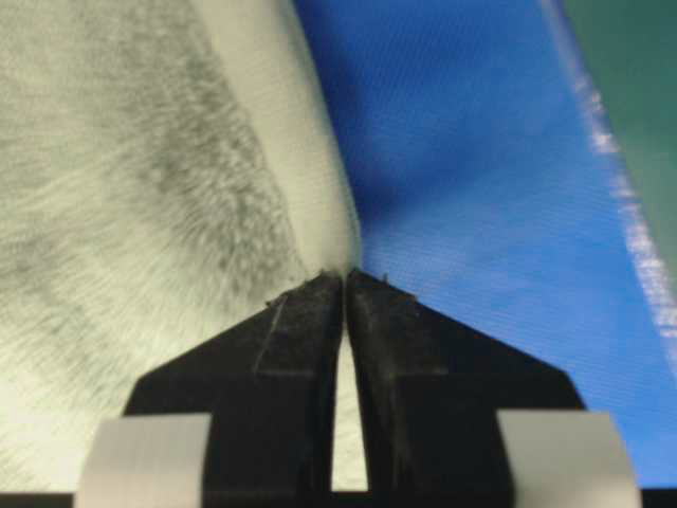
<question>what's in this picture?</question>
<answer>a black gripper is closed at the edge of a pale, fuzzy-looking cloth, with smooth blue material next to it.</answer>
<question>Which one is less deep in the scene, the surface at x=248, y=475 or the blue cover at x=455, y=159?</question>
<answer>The surface at x=248, y=475.</answer>
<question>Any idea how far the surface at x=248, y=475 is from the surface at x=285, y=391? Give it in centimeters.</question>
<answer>Approximately 1.3cm.</answer>
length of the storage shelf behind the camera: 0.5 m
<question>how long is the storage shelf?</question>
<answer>the storage shelf is 0.5 m long.</answer>
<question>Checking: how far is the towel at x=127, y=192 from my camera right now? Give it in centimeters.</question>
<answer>Approximately 16.3cm.</answer>
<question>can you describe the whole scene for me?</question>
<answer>two black gripper fingers with whitish parts at their bases come up from the bottom and meet near the middle, right at a fold of pale greyish fabric. the fabric fills the left side and has a darker, speckled patch. on the right there's a smooth blue material with a shiny edge, and a green surface past it.</answer>
